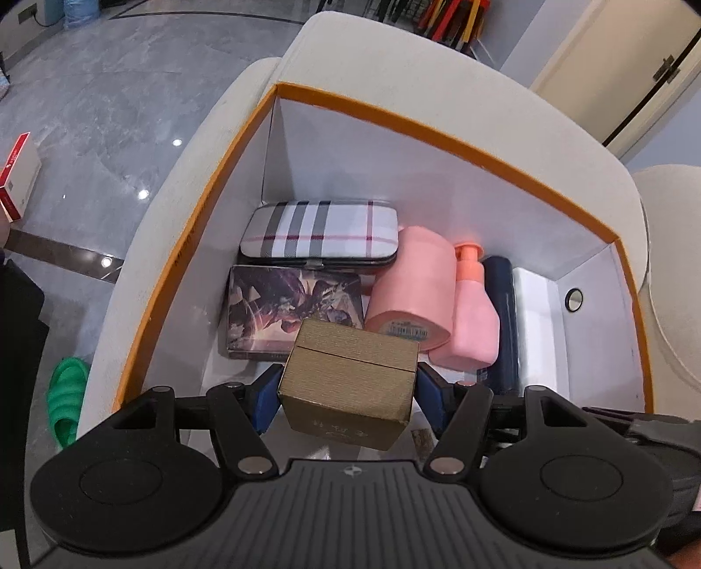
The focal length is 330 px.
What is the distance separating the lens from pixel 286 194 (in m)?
0.225

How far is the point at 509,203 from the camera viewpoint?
203mm

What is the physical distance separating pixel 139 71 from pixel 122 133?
1.317ft

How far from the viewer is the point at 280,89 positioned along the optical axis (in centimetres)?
15.4

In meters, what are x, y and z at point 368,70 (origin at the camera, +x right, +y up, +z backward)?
(0.018, 0.221, -0.271)

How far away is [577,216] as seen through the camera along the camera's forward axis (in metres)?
0.197

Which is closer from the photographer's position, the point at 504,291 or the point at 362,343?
the point at 362,343

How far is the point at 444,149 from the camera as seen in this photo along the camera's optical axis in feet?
0.583

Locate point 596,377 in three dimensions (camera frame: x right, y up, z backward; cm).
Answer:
(19.8, -7.0, -20.0)

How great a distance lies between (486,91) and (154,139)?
80.5 centimetres

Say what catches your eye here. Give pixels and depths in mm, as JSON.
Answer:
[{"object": "beige sofa", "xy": [438, 83], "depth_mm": 289}, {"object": "orange-rimmed white box", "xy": [421, 129], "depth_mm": 170}, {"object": "brown cardboard box", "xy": [348, 388], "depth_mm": 124}, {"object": "plaid case", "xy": [320, 234], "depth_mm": 192}, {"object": "printed flat box", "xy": [294, 309], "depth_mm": 185}, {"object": "pink pump bottle", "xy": [473, 317], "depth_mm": 203}]

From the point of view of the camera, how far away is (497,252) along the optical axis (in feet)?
0.822

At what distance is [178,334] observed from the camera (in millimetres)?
118

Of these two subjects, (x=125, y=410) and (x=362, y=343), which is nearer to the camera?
(x=125, y=410)

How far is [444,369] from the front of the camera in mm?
218

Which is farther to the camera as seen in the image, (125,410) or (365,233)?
(365,233)

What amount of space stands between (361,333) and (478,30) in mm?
2118

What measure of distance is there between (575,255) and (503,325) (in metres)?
0.102
